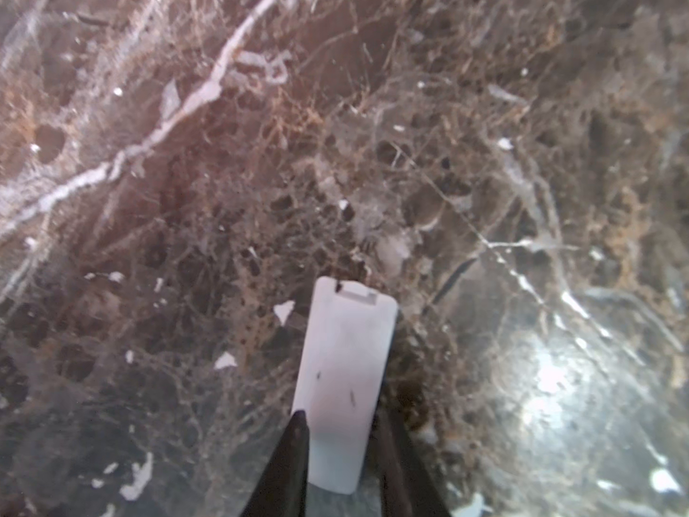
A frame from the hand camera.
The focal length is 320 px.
What distance separates the point at [199, 413] from the camera?
[A] 2.0 in [B] 4.6 in [C] 3.0 in
[B]

Which of the point at [612, 97] and the point at [176, 277] is the camera farther from?
[A] the point at [176, 277] [B] the point at [612, 97]
[A]

How far does the flat white battery cover at [343, 363] lie from the point of view of this shot?
[A] 18.0 in [B] 8.4 in [C] 38.3 in [D] 4.0 in
[D]

Given 5 in, is the point at [286, 432] nearer the camera than that?
[A] No [B] Yes
[B]

